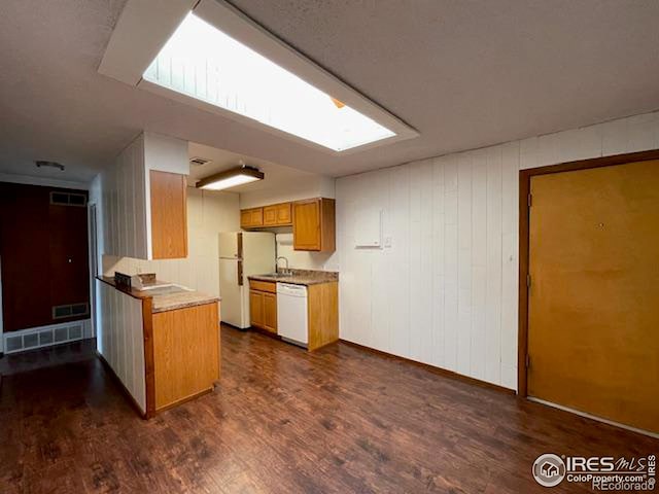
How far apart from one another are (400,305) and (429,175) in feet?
5.13

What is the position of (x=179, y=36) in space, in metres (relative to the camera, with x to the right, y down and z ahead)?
(-0.86, -1.21, 1.66)

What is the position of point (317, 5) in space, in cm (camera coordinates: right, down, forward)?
(-5, -92, 110)

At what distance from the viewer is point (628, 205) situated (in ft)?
7.16

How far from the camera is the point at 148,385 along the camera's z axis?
7.73 feet

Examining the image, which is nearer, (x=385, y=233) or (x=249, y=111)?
(x=249, y=111)

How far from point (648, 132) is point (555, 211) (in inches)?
29.6

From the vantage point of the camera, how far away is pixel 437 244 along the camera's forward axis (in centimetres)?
318

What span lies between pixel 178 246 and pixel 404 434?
238cm

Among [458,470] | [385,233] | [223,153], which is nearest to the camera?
[458,470]

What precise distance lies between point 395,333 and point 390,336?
0.09 metres

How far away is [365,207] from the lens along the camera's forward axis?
388cm

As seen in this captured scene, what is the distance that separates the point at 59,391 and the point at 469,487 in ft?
11.9

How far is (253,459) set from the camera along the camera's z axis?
1.93 metres

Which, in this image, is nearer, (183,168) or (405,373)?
(183,168)

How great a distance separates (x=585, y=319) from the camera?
7.78ft

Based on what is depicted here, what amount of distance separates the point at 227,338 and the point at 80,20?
4019mm

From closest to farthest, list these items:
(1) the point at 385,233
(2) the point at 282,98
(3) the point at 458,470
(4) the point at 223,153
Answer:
(3) the point at 458,470 → (2) the point at 282,98 → (4) the point at 223,153 → (1) the point at 385,233

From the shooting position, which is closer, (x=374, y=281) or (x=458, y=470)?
(x=458, y=470)

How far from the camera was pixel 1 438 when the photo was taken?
212 centimetres

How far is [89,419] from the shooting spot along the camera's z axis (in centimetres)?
237

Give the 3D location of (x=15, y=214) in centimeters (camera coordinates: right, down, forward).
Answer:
(-426, -44, 391)

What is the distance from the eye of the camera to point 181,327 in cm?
257
